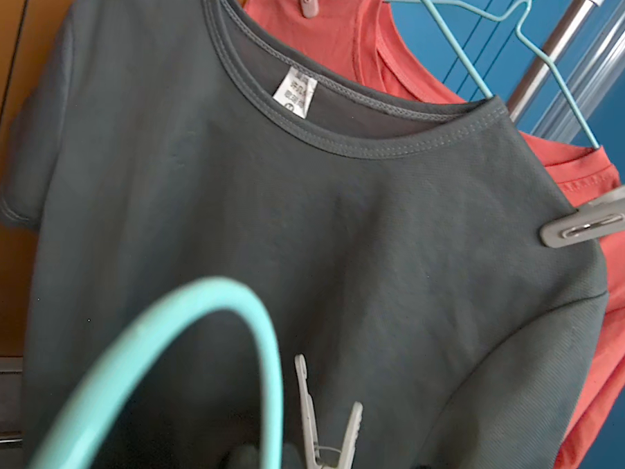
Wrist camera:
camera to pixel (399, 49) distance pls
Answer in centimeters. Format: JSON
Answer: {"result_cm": 37.8}
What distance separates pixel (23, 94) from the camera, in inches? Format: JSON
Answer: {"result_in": 16.4}
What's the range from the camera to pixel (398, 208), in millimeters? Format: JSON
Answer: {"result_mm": 298}
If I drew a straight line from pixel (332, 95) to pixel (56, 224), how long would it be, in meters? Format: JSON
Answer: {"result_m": 0.235}
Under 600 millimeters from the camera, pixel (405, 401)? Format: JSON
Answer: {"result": true}
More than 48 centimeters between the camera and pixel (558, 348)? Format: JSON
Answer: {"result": false}
